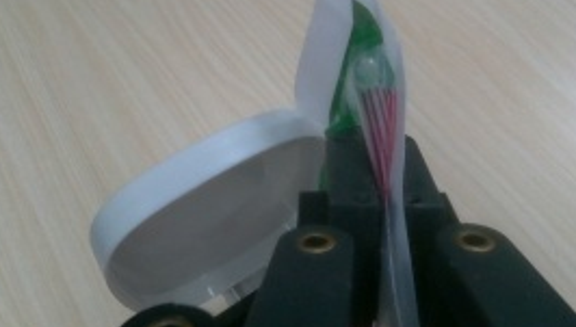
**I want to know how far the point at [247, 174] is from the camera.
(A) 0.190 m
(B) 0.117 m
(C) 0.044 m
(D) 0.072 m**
B

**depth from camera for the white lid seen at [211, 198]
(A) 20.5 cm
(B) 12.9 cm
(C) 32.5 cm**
B

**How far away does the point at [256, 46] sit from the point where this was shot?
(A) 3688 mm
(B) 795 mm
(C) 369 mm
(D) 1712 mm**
C

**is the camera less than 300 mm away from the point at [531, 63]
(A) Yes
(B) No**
B

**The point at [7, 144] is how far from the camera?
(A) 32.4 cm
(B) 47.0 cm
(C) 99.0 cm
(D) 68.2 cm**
A

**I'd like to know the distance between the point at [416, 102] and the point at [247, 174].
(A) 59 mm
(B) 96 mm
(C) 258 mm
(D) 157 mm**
C

